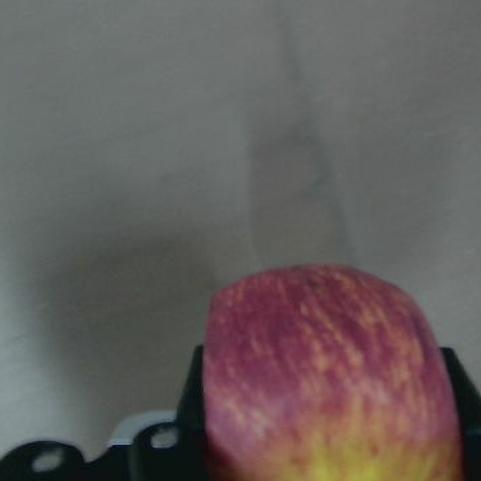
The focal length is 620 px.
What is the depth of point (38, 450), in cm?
10.8
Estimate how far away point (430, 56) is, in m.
0.194
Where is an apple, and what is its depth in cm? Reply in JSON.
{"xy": [330, 405], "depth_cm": 11.0}
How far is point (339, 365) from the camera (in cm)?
11.4
